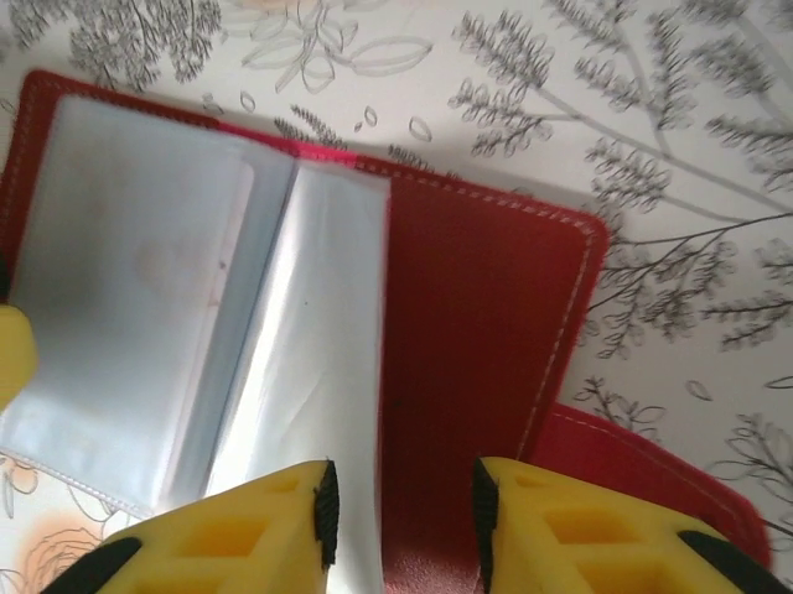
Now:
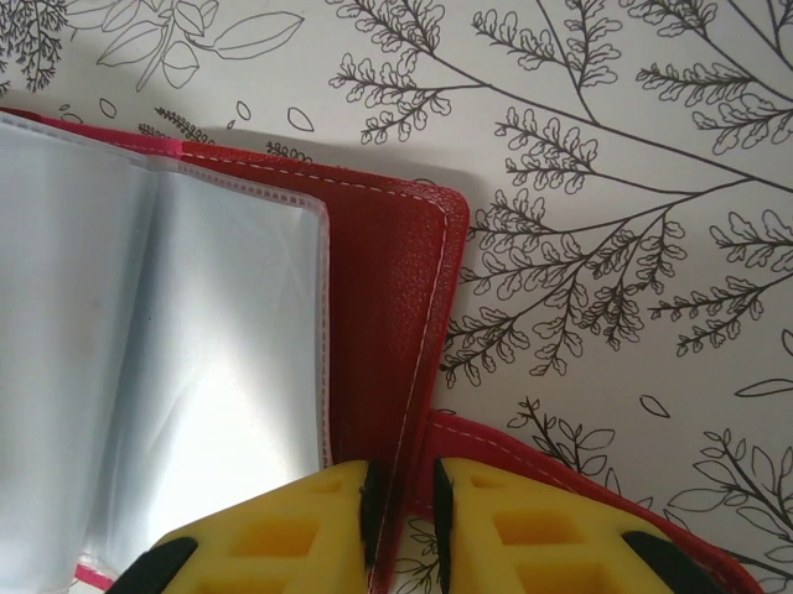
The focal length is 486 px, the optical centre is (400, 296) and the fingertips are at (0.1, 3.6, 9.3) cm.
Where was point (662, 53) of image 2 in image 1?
[728, 109]
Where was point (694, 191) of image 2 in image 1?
[745, 219]
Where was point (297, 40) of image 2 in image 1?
[424, 65]
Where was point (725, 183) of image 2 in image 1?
[770, 216]
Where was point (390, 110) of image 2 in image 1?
[499, 131]
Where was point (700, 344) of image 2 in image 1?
[740, 343]
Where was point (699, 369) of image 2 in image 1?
[738, 363]
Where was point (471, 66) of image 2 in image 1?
[571, 102]
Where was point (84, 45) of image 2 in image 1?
[233, 49]
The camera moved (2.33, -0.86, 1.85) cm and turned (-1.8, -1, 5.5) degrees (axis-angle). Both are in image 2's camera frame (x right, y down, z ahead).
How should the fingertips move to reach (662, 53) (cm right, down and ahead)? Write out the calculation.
Match in image 1: (728, 109)
Lens distortion: small
With the camera's turn undone = (728, 109) rotated by (1.8, 1, -5.5) degrees = (724, 57)
Disparity in x = 724 − 662 = 62 px
Pixels from centre = 724 − 400 = 324 px
Depth = (focal length × move right − pixels from centre × move ahead) / disparity = (486 × 2.33 − 324 × 1.85) / 62 = (1132.38 − 599.4) / 62 = 532.98 / 62 = 8.6 cm
Right of the camera = (x − centre x) × depth / focal length = (662 − 400) × 8.6 / 486 = 4.6 cm
Down from the camera = (y − centre y) × depth / focal length = (53 − 296) × 8.6 / 486 = -4.3 cm
Offset = (right, down, depth) − fingertips = (4.6, -4.3, 8.6) − (0.1, 3.6, 9.3) = (4.5, -7.9, -0.7) cm
Between the fingers? no
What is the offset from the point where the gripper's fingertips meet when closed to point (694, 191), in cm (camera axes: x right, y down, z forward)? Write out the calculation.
Match in image 1: (745, 219)
Lens distortion: small
With the camera's turn undone = (745, 219) rotated by (1.8, 1, -5.5) degrees = (750, 168)
Disparity in x = 750 − 694 = 56 px
Pixels from centre = 750 − 400 = 350 px
Depth = (focal length × move right − pixels from centre × move ahead) / disparity = (486 × 2.33 − 350 × 1.85) / 56 = (1132.38 − 647.5) / 56 = 484.88 / 56 = 8.7 cm
Right of the camera = (x − centre x) × depth / focal length = (694 − 400) × 8.7 / 486 = 5.3 cm
Down from the camera = (y − centre y) × depth / focal length = (191 − 296) × 8.7 / 486 = -1.9 cm
Offset = (right, down, depth) − fingertips = (5.3, -1.9, 8.7) − (0.1, 3.6, 9.3) = (5.2, -5.5, -0.6) cm
Between the fingers? no
